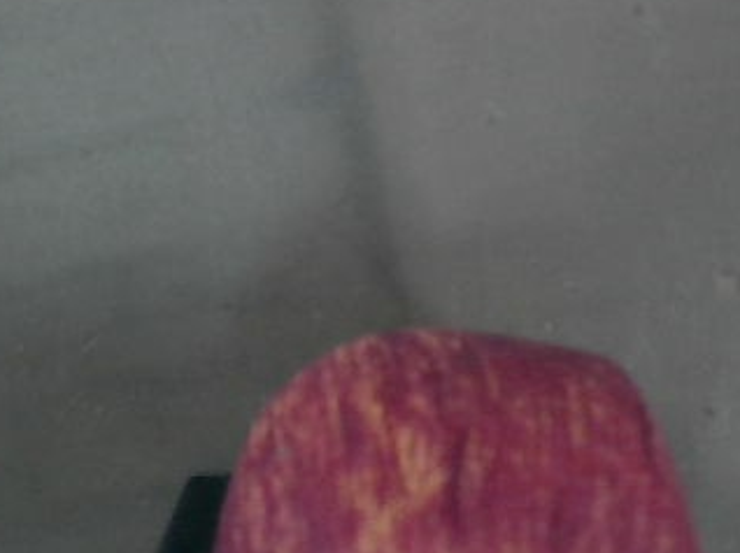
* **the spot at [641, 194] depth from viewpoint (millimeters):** 164
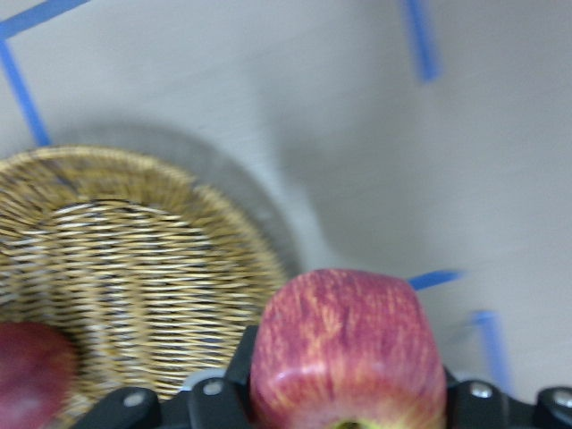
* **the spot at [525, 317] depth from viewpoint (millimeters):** 272
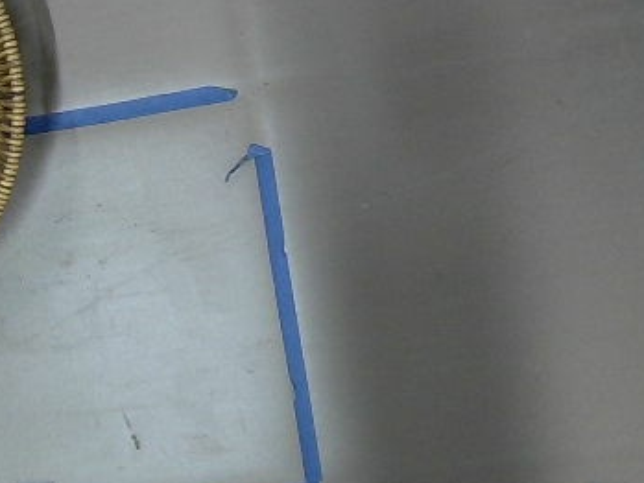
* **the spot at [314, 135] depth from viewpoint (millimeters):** 470
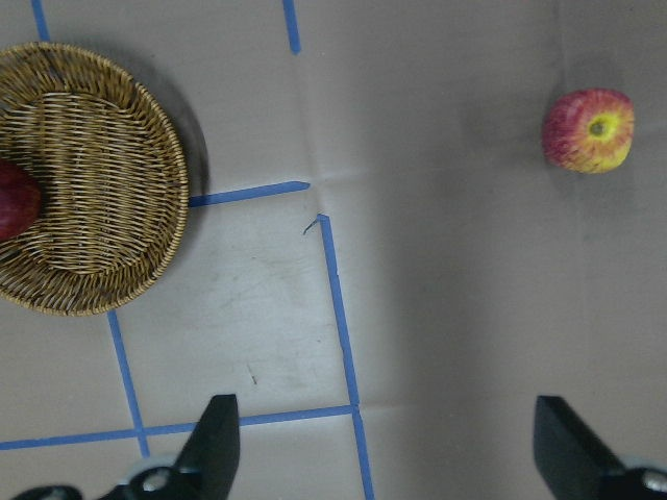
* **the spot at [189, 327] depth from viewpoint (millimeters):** 504
